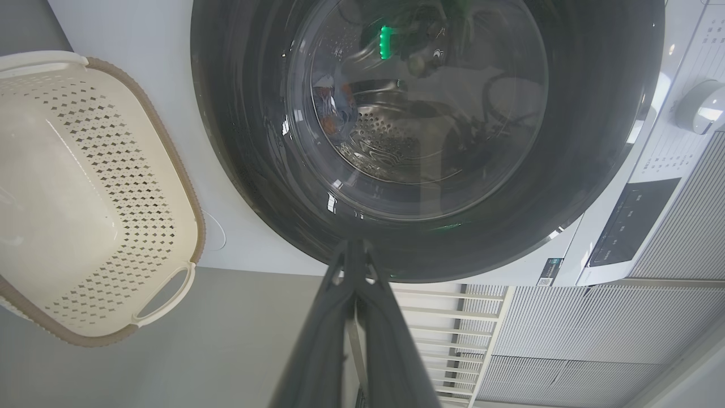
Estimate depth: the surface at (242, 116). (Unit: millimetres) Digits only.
330
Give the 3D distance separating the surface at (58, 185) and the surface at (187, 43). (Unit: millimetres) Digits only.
244
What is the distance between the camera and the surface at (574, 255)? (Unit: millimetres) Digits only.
410
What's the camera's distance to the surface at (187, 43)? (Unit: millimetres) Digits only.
323
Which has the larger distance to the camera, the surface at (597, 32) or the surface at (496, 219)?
surface at (496, 219)
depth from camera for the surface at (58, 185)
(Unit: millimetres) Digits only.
336
